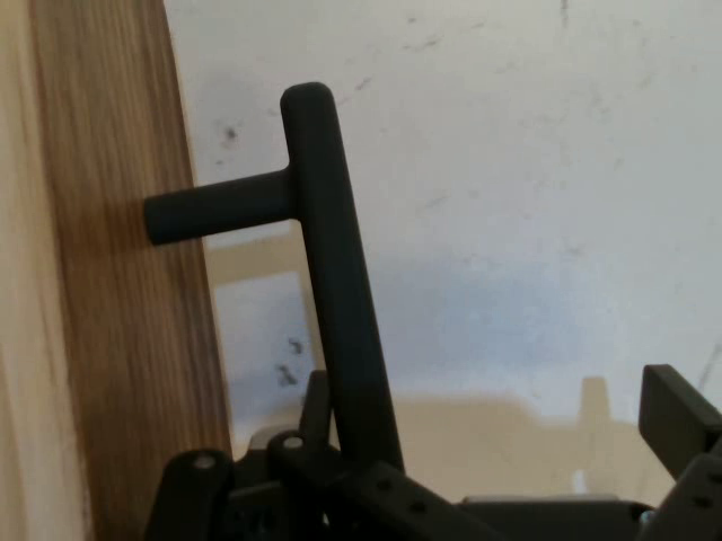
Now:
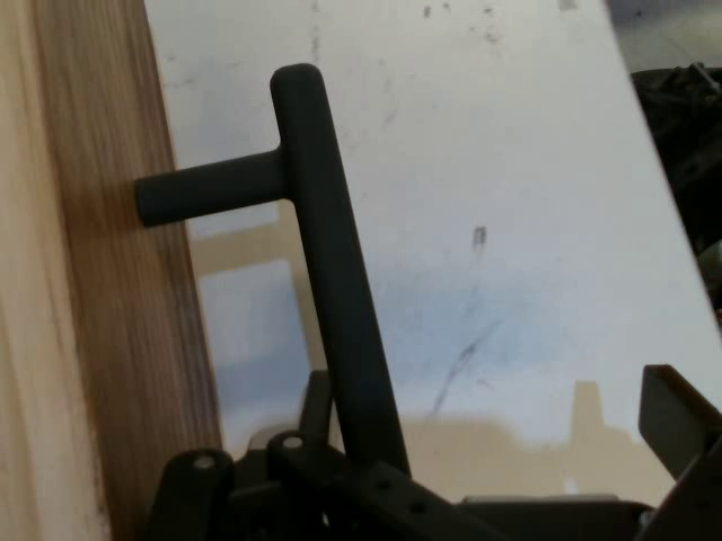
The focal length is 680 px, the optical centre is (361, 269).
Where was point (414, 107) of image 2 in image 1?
[672, 68]
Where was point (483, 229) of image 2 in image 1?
out of view
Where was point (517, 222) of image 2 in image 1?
out of view
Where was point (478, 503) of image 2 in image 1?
on the gripper
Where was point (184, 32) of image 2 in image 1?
out of view
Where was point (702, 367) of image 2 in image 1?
out of view
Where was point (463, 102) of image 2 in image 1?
out of view
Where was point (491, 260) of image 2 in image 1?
out of view
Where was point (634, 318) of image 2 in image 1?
out of view
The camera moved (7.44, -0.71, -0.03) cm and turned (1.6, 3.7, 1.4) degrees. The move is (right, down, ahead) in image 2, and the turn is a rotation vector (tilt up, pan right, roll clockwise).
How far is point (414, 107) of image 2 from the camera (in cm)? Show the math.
In image 1: (672, 68)
Lens distortion: small
Without the rotation = (672, 68) rotated by (-1.6, -3.7, -1.4) degrees = (614, 87)
Shift in x = 614 - 414 = 200 px
Pixels from centre = 614 - 361 = 253 px
Depth = (focal length * move right - pixels from centre * move ahead) / shift = (680 * 7.44 - 253 * (-0.03)) / 200 = (5059.2 - (-7.59)) / 200 = 5066.79 / 200 = 25.3 cm
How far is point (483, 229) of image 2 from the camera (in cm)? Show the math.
In image 1: out of view, so can't triangulate
Depth ≈ 24.9 cm
